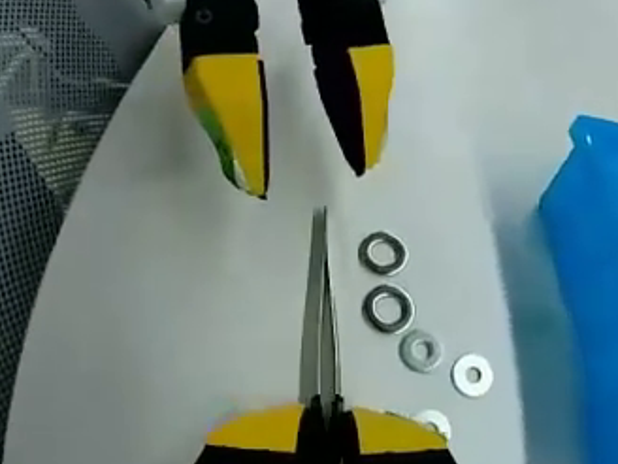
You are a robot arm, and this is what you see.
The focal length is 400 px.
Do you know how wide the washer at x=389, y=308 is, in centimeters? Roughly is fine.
2 cm
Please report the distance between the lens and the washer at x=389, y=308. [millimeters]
147 mm
